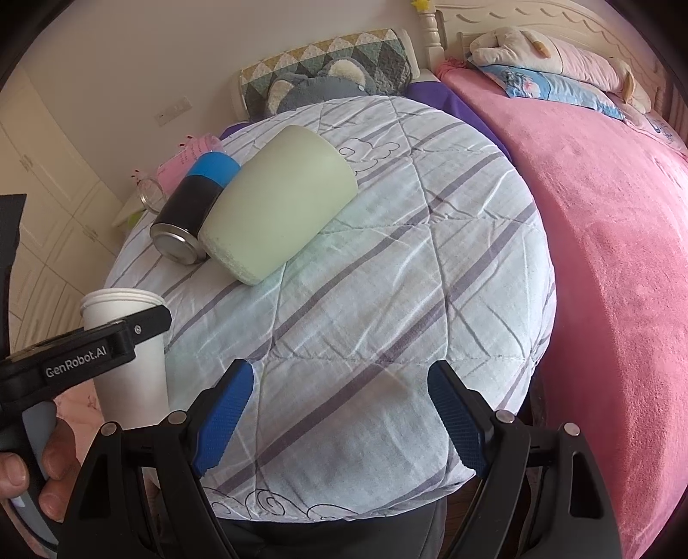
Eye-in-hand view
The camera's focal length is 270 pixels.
- Distance of point (427, 110) from camera < 14 centimetres?
- no
- Distance of point (385, 149) from camera < 40 centimetres?
- yes
- Distance of point (219, 199) from camera < 7 centimetres?
- no
- Distance of point (415, 128) from camera < 60 centimetres?
- yes
- Distance of point (422, 361) from camera < 30 centimetres?
- yes
- Distance of point (255, 511) from camera < 5 centimetres?
- no
- I want to know how far point (305, 87) is from the camera. No need to be exact.
- Looks like 69 centimetres.
